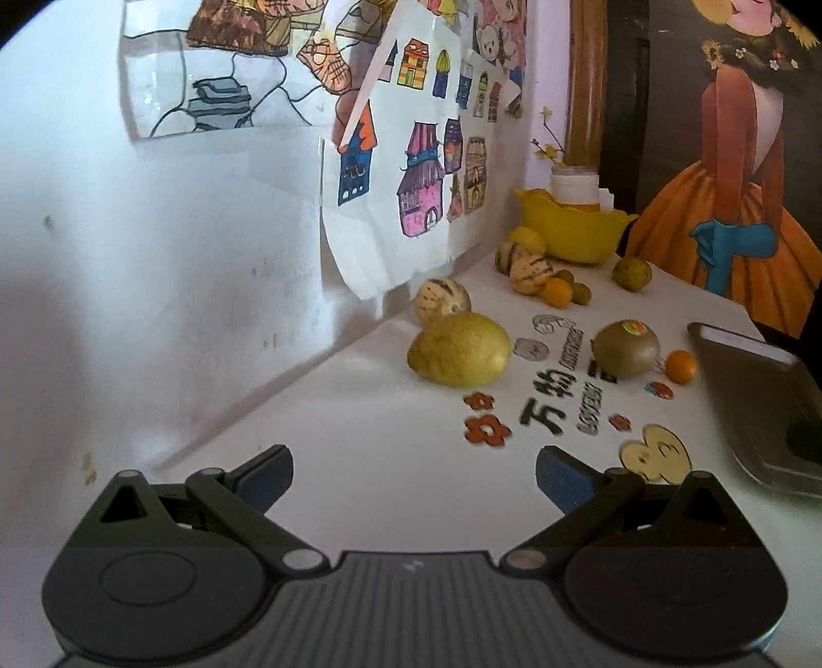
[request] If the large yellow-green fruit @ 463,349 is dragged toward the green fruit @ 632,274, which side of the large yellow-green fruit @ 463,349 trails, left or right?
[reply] left
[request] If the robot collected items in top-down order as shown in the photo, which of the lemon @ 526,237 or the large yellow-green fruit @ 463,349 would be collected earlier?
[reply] the lemon
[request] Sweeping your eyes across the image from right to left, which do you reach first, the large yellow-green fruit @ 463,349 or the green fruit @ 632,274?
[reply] the green fruit
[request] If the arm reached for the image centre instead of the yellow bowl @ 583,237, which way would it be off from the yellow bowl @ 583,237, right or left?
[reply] left
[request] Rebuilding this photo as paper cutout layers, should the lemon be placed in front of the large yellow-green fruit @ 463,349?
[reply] no
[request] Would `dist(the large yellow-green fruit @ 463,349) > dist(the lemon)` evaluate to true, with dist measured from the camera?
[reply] no
